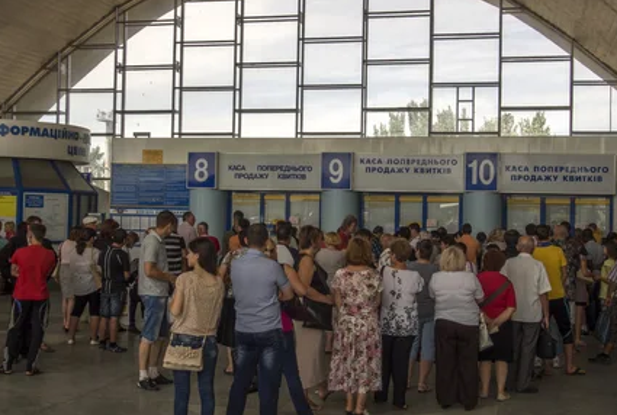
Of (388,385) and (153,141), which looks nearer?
(388,385)

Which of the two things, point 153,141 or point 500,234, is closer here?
point 500,234

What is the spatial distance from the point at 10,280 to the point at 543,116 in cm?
1625

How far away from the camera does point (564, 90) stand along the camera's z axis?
921 inches

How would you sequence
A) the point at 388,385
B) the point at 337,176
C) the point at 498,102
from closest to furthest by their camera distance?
the point at 388,385, the point at 337,176, the point at 498,102

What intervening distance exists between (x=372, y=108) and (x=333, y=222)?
21.7 ft

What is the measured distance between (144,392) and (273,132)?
17.0 metres

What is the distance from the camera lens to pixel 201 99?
987 inches

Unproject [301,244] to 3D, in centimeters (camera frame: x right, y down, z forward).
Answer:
(-6, 30, 717)

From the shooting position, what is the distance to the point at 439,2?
79.6ft

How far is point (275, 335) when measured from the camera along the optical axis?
20.0 feet

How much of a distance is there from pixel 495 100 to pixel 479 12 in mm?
2562

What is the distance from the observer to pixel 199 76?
25.1 metres

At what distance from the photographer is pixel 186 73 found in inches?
993

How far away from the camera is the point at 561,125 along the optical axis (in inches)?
916

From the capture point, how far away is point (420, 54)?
24.0 m

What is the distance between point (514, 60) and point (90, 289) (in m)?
16.1

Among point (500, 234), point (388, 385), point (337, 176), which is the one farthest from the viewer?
point (337, 176)

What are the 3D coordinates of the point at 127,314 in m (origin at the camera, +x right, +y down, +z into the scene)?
(-2.95, 1.73, 14.29)

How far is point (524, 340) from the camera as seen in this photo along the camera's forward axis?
8305 mm

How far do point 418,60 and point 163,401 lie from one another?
1785cm

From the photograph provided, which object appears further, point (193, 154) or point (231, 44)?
point (231, 44)

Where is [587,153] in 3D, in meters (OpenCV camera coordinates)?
(5.50, -1.07, 17.30)
